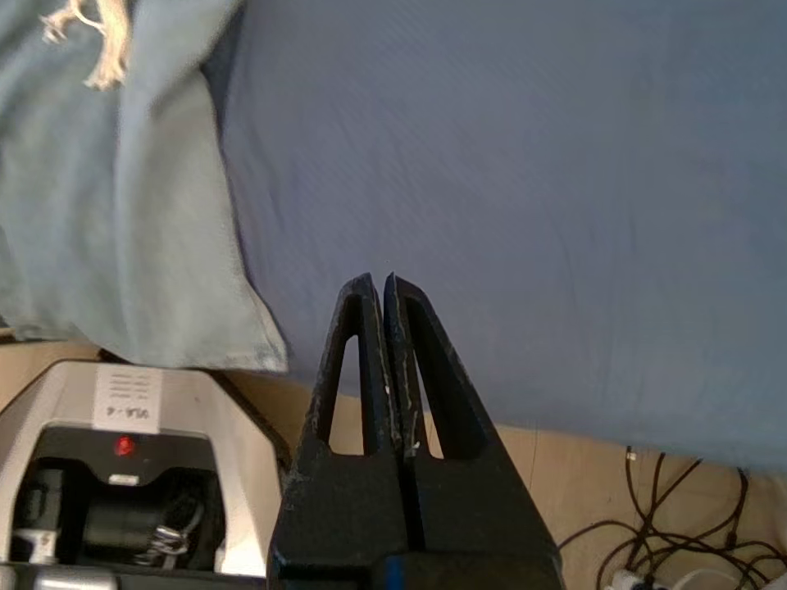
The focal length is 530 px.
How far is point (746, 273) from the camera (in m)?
0.399
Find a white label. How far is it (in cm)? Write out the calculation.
Position in the image: (128, 388)
Endpoints: (94, 396), (158, 401)
Apparent span = sqrt((158 - 94)**2 + (401 - 396)**2) = 64 px
Actual span ~ 11.2 cm
Distance = focal length * actual span / apparent span = 530 * 11.2 / 64 = 92.8 cm
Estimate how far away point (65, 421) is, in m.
0.867
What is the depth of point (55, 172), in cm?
44.3
